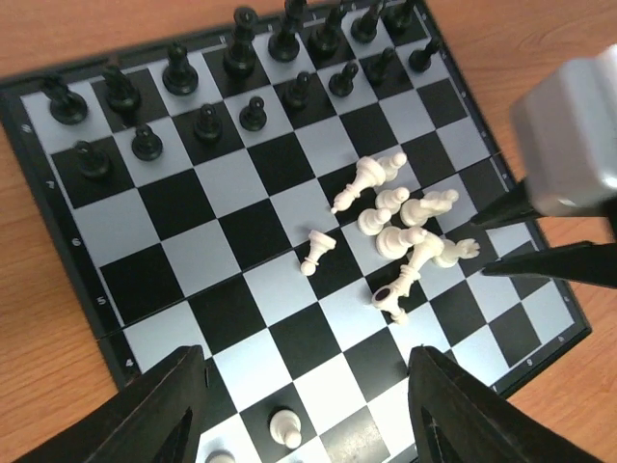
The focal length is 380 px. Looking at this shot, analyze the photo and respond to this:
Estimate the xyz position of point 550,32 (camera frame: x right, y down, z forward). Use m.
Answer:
(0.214, -0.175, 0.325)

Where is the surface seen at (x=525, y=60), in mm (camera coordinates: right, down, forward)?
(184, -144, 311)

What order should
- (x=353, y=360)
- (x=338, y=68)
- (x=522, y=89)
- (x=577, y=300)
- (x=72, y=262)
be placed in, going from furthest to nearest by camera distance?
(x=522, y=89) → (x=577, y=300) → (x=338, y=68) → (x=353, y=360) → (x=72, y=262)

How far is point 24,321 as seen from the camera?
0.611 feet

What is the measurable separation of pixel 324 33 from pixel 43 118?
0.16 m

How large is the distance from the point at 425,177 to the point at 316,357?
0.13 metres

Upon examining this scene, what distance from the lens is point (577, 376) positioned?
27.0 centimetres

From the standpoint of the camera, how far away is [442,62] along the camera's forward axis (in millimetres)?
266

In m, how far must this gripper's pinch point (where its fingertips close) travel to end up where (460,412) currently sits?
0.04

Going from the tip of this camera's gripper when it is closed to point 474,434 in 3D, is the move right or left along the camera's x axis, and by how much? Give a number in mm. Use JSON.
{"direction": "right", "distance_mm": 28}

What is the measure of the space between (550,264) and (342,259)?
0.10m

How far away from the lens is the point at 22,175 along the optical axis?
0.20 metres

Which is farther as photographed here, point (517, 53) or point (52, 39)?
point (517, 53)

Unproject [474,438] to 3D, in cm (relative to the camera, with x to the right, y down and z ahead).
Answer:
(2.9, 3.5, 6.3)

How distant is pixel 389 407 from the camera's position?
0.692 ft

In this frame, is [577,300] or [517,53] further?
[517,53]

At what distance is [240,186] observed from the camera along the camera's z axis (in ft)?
0.69

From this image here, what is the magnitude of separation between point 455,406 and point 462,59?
29.4 cm

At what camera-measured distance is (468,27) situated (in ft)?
0.98

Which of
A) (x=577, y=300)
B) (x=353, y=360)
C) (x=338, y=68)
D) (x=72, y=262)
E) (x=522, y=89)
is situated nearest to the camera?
(x=72, y=262)

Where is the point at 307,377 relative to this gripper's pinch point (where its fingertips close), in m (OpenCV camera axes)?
(0.000, 0.043, 0.107)

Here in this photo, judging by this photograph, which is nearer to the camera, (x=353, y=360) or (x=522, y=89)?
(x=353, y=360)

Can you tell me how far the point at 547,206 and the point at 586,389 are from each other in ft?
0.76

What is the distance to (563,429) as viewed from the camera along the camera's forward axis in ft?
0.85

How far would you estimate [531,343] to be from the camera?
0.24m

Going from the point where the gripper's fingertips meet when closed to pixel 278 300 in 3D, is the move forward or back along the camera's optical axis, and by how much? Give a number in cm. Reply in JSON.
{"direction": "forward", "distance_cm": 11.0}

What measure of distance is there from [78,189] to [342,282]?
148mm
